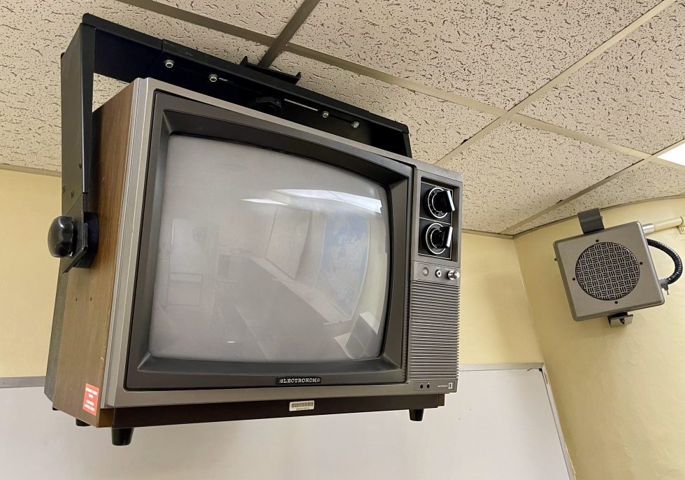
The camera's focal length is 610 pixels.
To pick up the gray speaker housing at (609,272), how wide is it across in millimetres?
252 millimetres
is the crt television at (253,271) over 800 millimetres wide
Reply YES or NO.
NO
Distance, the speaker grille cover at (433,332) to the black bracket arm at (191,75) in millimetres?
617 millimetres
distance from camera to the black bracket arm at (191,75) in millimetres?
1039 millimetres
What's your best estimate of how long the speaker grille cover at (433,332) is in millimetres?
175 millimetres
